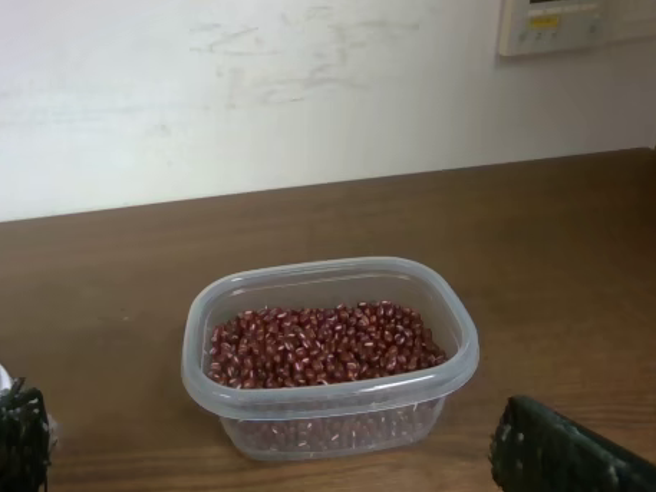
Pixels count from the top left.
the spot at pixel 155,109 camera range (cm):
54.2
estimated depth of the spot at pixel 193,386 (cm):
22.9
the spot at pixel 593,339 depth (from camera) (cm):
35.8
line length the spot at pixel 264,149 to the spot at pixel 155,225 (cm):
16.8
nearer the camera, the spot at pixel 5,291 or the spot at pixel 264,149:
spot at pixel 5,291
